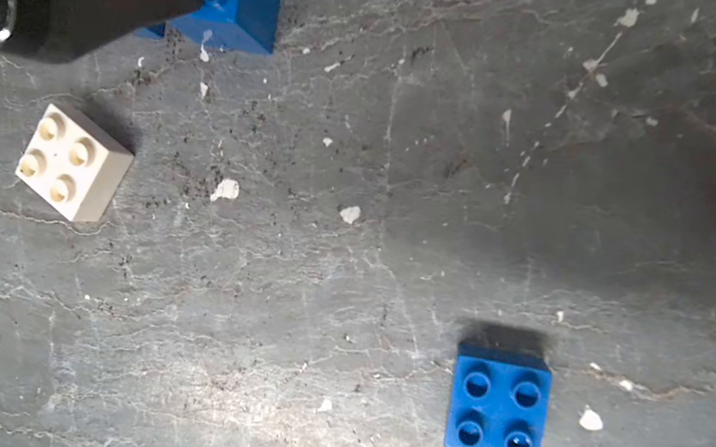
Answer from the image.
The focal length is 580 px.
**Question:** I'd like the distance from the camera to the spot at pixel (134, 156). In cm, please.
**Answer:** approx. 23.8 centimetres

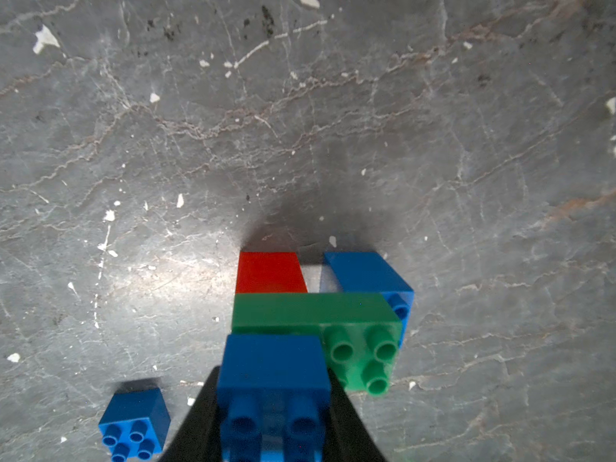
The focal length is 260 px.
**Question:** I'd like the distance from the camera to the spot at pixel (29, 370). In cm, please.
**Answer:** approx. 14.1 centimetres

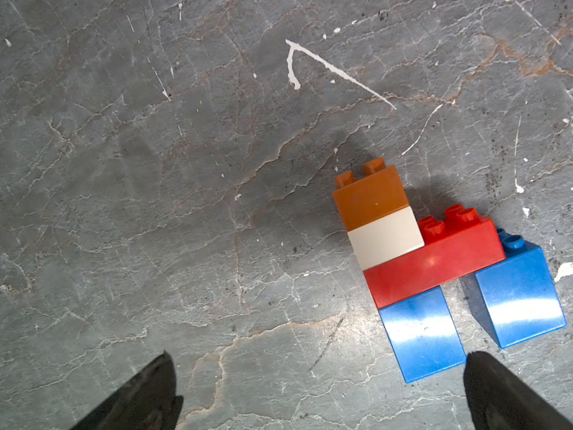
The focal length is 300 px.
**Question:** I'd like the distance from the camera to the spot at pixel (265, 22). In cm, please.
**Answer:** approx. 16.3 centimetres

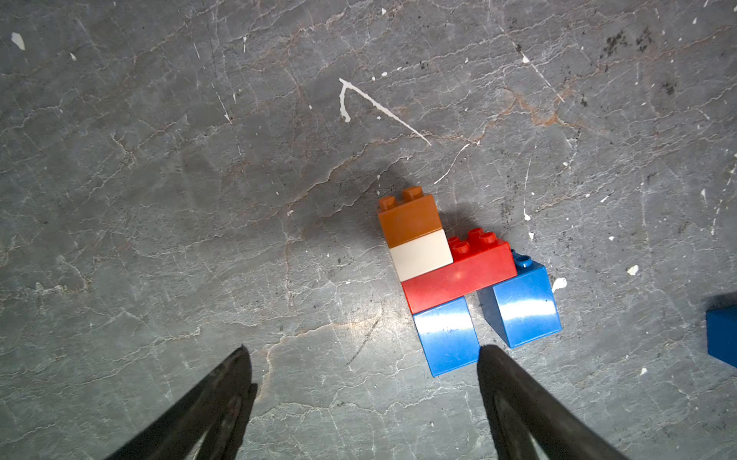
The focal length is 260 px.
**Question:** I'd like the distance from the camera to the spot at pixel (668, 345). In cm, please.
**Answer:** approx. 18.1 centimetres

